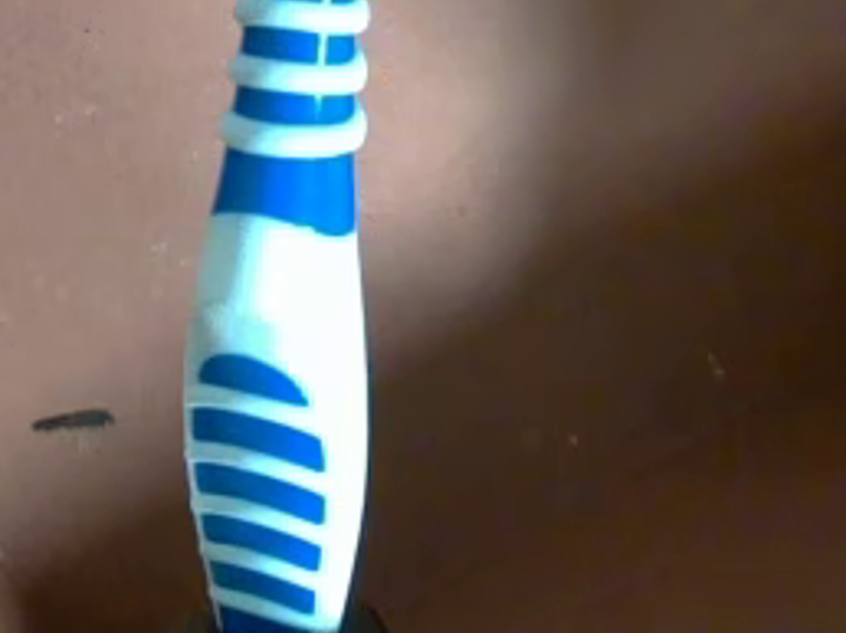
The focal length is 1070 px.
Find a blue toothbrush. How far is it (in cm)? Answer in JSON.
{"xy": [277, 352], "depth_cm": 7.3}
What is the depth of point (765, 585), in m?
0.173
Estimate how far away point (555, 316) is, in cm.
19.8
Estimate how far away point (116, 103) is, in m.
0.178
